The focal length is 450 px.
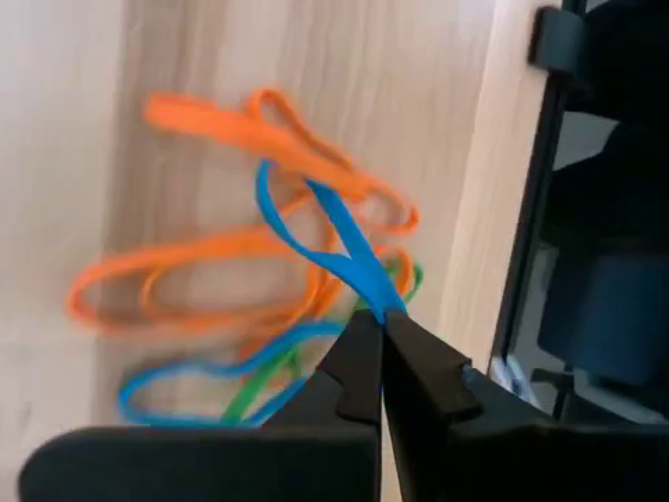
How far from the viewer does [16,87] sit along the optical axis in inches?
4.44

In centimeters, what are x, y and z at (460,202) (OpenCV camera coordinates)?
(5.6, -2.1, 20.1)

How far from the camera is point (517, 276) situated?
23.1cm

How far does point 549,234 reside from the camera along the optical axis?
23.4cm

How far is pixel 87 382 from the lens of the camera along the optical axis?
0.442 ft

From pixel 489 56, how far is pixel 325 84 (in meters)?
0.083

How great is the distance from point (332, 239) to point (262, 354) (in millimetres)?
48

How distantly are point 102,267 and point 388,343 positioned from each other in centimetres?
9.0

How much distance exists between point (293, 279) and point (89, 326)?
0.215 feet

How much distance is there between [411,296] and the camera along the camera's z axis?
19.2 cm

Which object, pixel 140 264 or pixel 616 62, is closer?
pixel 140 264

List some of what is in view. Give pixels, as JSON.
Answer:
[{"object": "blue band", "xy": [336, 239]}]

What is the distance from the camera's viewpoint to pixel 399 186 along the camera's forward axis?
18.2 cm

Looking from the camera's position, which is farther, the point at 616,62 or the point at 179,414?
the point at 616,62

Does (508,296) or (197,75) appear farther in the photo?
(508,296)

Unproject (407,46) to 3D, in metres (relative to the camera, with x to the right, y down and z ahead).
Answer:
(0.028, -0.077, 0.171)

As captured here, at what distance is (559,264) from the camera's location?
0.790 feet

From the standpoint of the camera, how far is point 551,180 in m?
0.228
